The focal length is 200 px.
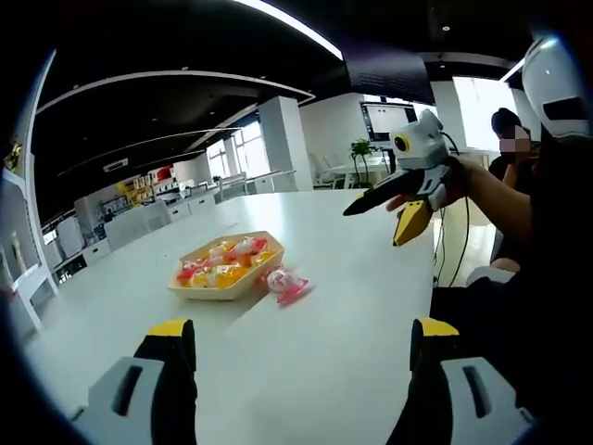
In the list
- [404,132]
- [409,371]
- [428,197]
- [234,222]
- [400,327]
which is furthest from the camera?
[234,222]

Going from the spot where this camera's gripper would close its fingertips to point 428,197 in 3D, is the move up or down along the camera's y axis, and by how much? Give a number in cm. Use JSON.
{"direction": "up", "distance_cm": 8.1}

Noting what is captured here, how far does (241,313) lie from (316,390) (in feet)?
0.449

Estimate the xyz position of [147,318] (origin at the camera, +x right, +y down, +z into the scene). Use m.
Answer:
(-0.242, 0.145, 0.207)

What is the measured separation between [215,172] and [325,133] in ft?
11.499

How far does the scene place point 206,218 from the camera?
0.834 m

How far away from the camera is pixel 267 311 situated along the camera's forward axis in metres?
0.215

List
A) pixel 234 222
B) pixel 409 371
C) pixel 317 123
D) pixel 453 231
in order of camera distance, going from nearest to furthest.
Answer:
pixel 409 371 < pixel 234 222 < pixel 453 231 < pixel 317 123

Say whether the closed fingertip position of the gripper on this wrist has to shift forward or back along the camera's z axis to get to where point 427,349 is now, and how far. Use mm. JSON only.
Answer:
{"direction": "back", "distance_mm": 63}

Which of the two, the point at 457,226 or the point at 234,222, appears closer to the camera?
the point at 234,222

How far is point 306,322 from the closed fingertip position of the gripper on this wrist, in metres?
0.084

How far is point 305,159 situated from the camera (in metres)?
4.299

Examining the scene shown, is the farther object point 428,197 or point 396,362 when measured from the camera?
point 428,197

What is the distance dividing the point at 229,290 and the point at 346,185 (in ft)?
7.248

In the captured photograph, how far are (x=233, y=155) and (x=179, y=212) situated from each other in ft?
12.263

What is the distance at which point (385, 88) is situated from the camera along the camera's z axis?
0.669 meters

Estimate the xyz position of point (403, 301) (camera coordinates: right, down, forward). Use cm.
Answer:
(11.1, 8.3, 18.3)

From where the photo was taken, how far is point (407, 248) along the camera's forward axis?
0.281 meters

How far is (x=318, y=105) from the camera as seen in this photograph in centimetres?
442.3

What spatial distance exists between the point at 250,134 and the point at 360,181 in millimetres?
3968

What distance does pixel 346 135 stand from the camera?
4352 millimetres

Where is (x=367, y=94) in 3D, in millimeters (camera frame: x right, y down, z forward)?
(284, -576, 679)

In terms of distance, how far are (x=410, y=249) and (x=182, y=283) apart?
0.373 meters

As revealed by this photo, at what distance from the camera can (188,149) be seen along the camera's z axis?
17.070ft

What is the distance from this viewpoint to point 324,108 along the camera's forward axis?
14.334ft

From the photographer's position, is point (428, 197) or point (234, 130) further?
point (234, 130)

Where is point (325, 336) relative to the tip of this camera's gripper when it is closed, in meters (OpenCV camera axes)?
(0.025, 0.056, 0.042)
